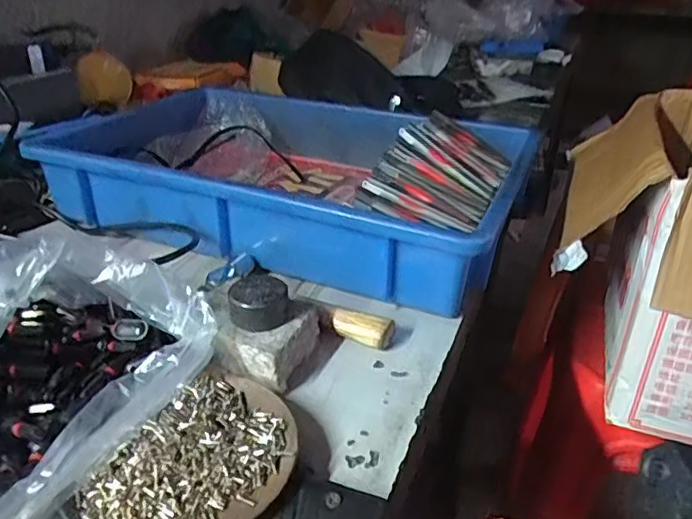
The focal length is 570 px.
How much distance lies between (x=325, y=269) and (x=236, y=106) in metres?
0.349

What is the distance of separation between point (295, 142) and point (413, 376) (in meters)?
0.420

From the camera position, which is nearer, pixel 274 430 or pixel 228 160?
pixel 274 430

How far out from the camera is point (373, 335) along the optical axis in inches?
15.30

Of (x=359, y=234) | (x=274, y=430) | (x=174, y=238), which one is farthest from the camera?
(x=174, y=238)

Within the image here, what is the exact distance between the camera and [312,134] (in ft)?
2.286

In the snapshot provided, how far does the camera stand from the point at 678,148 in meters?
0.663

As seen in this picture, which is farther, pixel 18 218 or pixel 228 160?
pixel 228 160

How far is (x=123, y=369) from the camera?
0.330 meters

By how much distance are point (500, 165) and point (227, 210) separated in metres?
0.292

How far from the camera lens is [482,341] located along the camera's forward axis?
1.383 m

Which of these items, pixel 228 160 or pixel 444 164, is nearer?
pixel 444 164

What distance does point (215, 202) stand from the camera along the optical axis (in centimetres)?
45.9

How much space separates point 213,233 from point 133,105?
38.6 cm

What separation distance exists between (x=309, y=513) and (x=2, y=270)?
209mm

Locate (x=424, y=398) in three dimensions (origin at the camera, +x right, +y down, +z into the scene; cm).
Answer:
(4.8, 8.6, 35.4)

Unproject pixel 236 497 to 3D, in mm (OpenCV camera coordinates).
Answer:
(-52, 114, 274)

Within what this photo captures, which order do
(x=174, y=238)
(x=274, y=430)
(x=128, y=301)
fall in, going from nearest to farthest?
(x=274, y=430) < (x=128, y=301) < (x=174, y=238)

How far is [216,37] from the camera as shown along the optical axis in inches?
42.26

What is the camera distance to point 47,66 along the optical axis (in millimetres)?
672

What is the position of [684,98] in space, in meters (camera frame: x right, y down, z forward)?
(0.371, -0.177, 0.626)

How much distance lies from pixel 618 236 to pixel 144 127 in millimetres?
592

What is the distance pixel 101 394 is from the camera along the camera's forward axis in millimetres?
306
